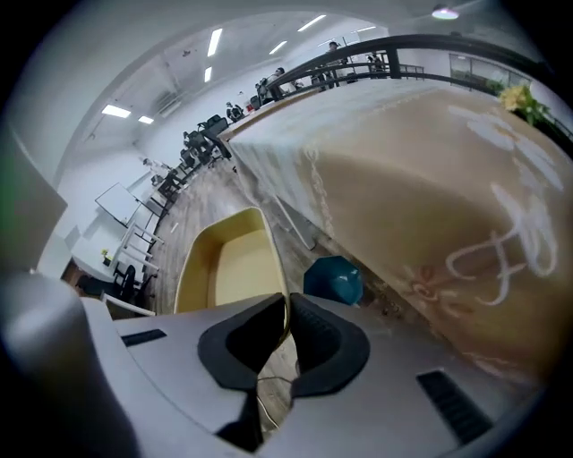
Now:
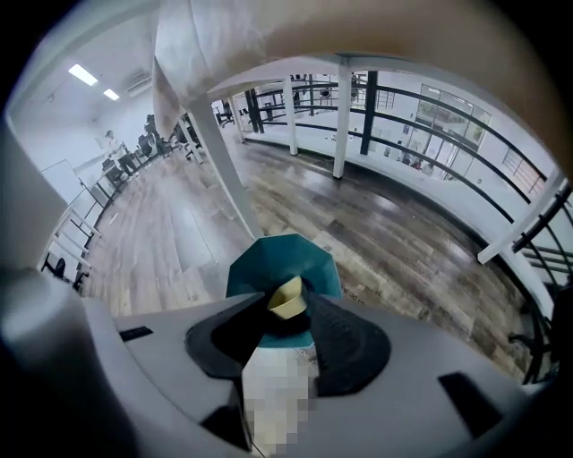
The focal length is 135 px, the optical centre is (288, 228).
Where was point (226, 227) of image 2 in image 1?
[285, 237]
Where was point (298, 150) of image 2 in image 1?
hidden
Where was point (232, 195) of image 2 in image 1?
[296, 226]
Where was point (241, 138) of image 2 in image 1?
hidden
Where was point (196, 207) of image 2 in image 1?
hidden
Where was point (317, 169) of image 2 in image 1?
hidden
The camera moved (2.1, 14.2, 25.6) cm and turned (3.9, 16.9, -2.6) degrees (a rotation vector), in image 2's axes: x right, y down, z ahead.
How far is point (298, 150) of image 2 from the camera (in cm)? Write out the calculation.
In image 1: hidden, so can't triangulate
Depth ~ 127.3 cm
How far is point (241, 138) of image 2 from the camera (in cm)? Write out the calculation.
In image 1: hidden, so can't triangulate
Depth ~ 178.7 cm
